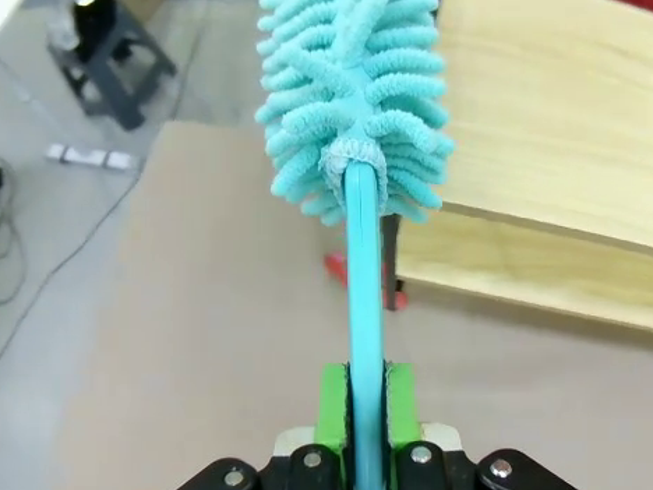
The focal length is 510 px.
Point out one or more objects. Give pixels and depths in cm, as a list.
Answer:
- teal fluffy duster [352,60]: 14.4 cm

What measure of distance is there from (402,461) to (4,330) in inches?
78.17

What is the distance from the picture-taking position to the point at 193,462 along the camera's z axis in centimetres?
57.3

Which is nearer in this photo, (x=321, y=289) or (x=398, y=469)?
(x=398, y=469)

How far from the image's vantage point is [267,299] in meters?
0.630

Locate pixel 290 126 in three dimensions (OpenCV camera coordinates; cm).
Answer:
(-1.1, -3.5, 14.5)

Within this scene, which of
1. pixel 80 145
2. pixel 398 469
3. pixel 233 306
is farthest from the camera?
pixel 80 145

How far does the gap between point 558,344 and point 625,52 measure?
37.8 centimetres

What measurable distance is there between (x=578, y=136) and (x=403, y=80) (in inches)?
7.45

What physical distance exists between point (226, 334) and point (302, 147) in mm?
503

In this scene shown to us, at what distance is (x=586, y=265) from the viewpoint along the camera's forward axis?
0.432 meters

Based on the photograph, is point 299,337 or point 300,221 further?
point 300,221

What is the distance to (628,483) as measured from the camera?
1.611ft

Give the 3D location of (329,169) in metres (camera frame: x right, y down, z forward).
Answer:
(0.001, -0.022, 0.147)

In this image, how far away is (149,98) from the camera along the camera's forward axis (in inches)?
74.71

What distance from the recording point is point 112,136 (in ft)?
6.065

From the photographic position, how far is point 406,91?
0.145 meters

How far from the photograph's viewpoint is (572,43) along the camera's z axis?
0.990ft
